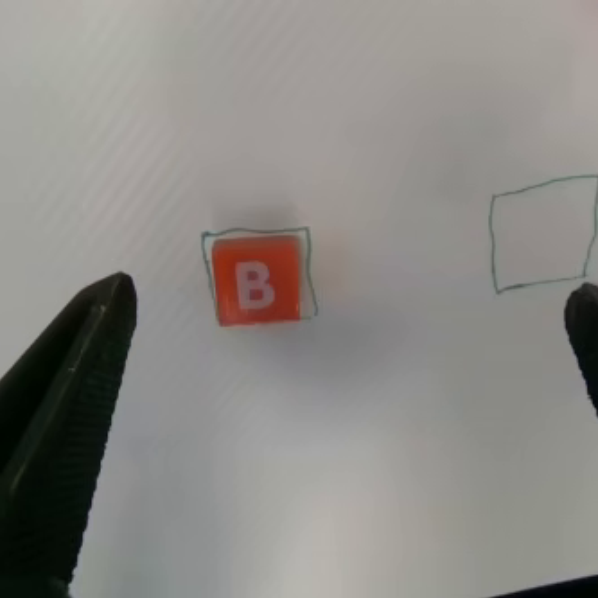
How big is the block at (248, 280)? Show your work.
True span ≈ 3.1 cm
Opposite edges: (214, 282), (300, 278)
Span in pixels = √((300 - 214)² + (282 - 278)²) = 86 px
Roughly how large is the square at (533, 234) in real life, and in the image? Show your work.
True span ≈ 4.2 cm
Opposite edges: (493, 242), (597, 223)
Span in pixels = √((597 - 493)² + (242 - 223)²) = 106 px
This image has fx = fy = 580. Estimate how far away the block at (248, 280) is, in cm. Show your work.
Depth = focal length · true span / span in pixels = 580 · 3.1 / 86 = 20.9 cm
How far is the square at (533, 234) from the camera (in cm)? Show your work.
Depth = focal length · true span / span in pixels = 580 · 4.2 / 106 = 23.0 cm
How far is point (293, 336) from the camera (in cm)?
23.3
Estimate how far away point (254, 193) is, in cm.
21.0
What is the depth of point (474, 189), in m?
0.216
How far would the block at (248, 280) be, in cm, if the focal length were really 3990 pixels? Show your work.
Depth = focal length · true span / span in pixels = 3990 · 3.1 / 86 = 143.8 cm
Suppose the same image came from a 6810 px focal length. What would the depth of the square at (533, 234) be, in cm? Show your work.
Depth = focal length · true span / span in pixels = 6810 · 4.2 / 106 = 269.8 cm
